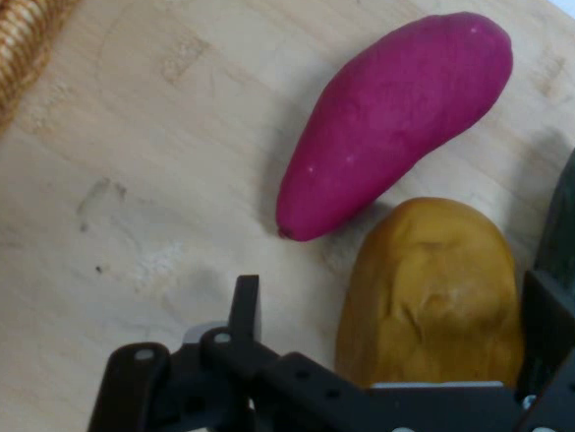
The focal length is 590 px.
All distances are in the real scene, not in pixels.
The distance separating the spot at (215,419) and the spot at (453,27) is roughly 0.155 metres.
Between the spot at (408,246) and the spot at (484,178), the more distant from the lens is the spot at (484,178).
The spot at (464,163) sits 0.251 metres from the camera.
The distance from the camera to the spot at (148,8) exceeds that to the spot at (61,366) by 0.038 metres.
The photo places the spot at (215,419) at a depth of 0.135 metres.
